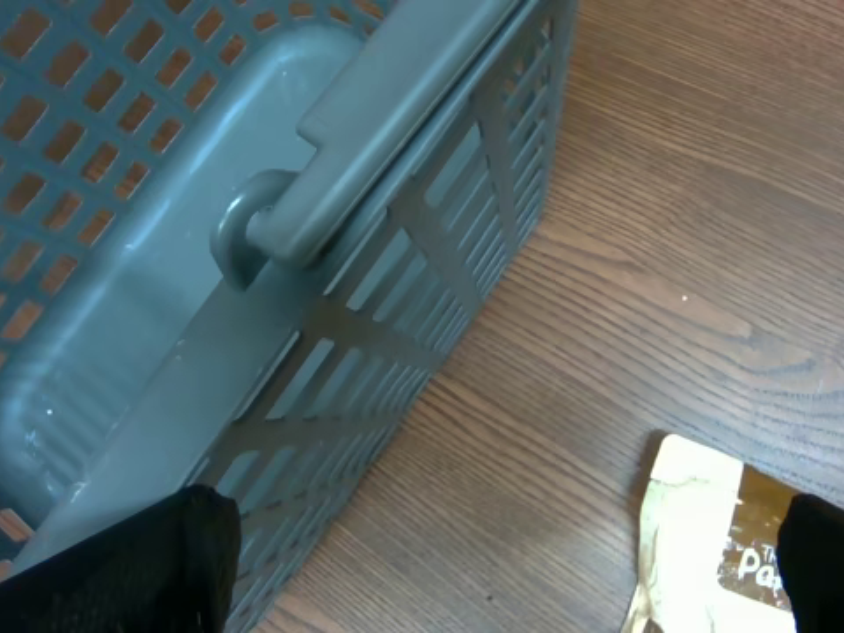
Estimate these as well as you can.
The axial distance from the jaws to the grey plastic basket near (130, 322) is 267 millimetres.
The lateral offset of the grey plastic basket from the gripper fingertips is 247 millimetres left.
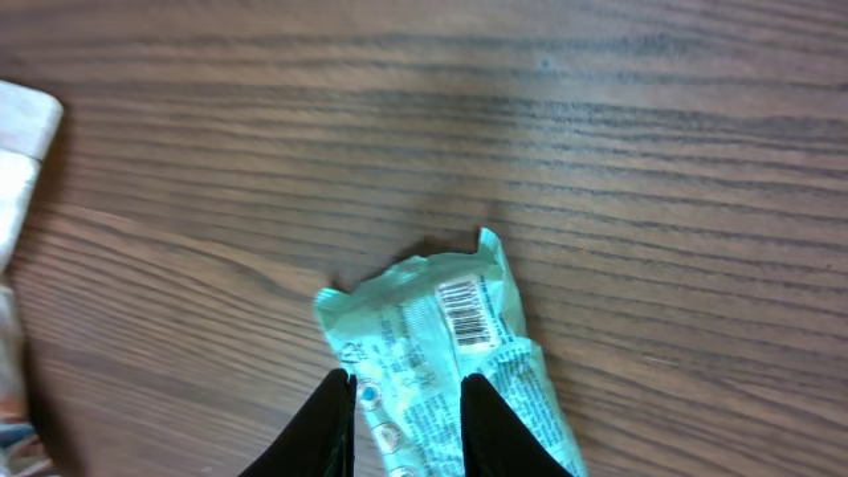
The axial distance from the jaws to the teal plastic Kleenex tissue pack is 63 millimetres.
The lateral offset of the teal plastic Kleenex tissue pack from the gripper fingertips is 2 millimetres right.
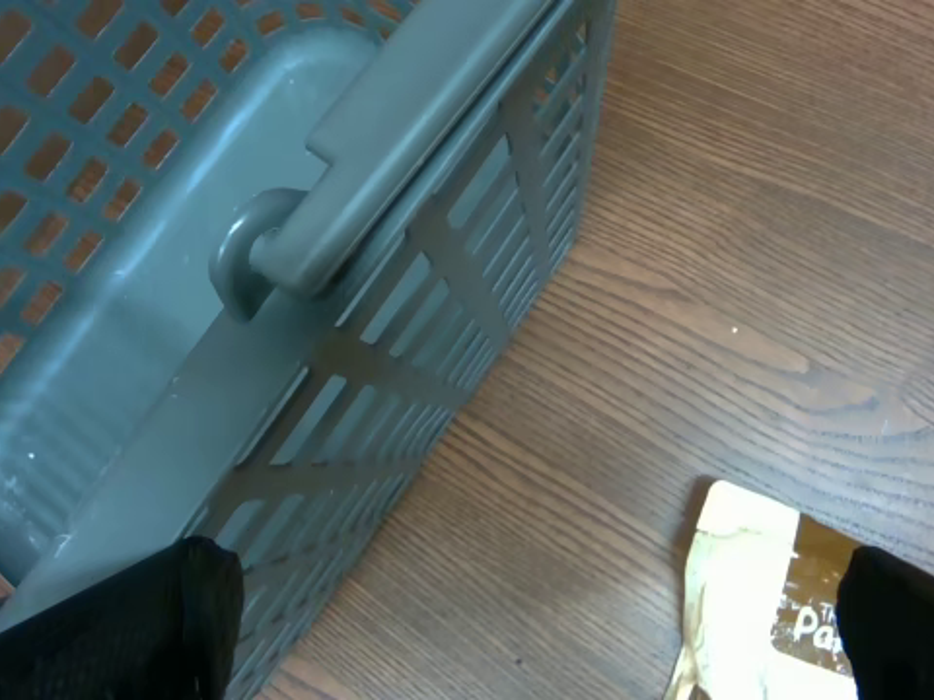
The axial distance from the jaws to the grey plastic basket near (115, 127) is 281 millimetres.
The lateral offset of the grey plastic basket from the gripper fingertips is 221 millimetres left.
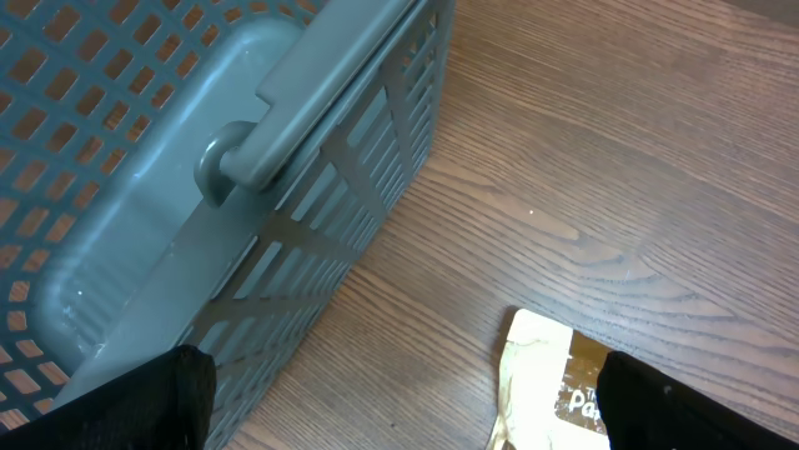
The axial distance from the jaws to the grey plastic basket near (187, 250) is 11 millimetres.
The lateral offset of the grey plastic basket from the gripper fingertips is 49 millimetres left.
